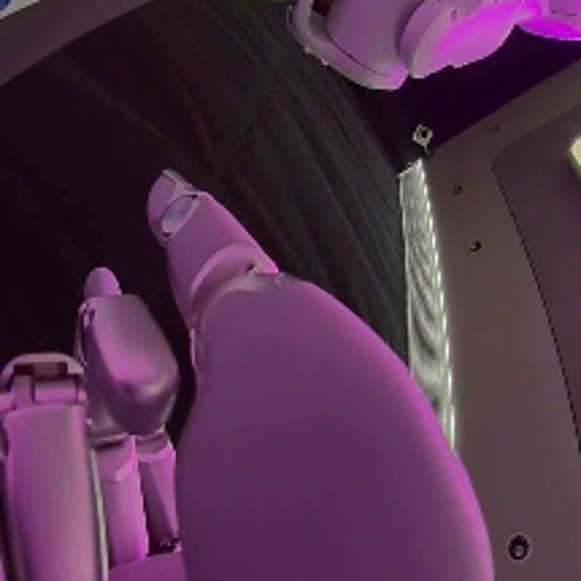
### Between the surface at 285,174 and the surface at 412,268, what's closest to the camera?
The surface at 285,174

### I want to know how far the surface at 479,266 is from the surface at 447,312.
0.32m

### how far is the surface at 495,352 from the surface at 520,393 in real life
0.24m

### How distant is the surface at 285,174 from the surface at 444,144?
2.30m

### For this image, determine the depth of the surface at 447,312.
2.07m

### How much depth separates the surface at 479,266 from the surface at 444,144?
0.95m

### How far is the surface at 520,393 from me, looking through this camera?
1.51m

